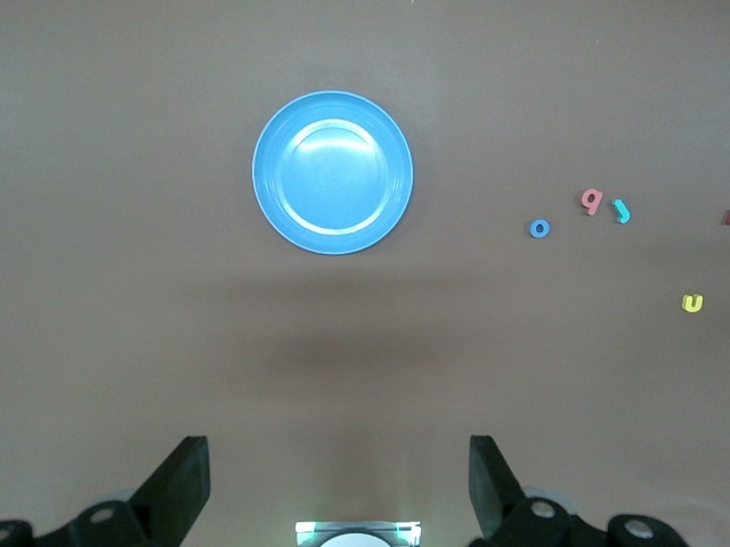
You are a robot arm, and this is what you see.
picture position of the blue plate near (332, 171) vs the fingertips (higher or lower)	higher
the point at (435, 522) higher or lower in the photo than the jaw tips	lower
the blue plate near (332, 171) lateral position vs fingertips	left 36 millimeters
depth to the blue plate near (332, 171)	560 millimeters
